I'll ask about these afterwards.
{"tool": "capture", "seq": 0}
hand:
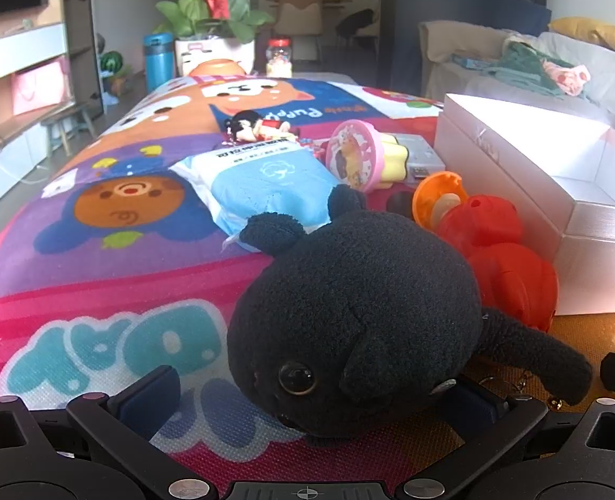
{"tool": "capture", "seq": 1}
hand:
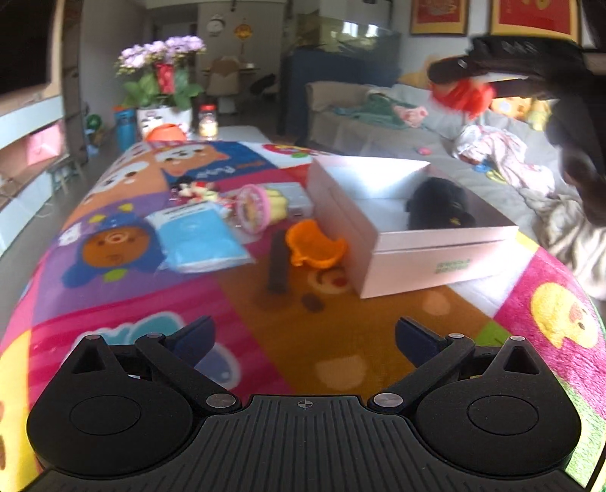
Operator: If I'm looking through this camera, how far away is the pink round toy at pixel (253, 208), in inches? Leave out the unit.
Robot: 11.9
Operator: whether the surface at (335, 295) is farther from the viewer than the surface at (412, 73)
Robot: no
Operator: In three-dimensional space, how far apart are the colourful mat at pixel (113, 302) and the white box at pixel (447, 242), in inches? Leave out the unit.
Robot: 12.3
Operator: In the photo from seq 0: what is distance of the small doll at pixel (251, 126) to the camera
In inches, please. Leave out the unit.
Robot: 13.7
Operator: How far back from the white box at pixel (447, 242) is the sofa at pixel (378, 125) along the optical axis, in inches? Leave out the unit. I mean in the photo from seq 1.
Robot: 45.0
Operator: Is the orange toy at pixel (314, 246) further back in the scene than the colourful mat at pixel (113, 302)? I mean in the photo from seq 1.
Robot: yes
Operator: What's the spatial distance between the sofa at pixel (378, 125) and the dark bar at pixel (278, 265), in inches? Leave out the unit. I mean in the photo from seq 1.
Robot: 54.6
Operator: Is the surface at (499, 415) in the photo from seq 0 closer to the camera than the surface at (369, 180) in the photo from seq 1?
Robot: yes
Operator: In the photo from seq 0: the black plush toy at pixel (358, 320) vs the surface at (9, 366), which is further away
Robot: surface at (9, 366)
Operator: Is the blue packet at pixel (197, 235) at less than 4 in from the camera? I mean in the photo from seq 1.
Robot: no
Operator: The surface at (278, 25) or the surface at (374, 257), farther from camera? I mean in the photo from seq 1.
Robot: surface at (278, 25)
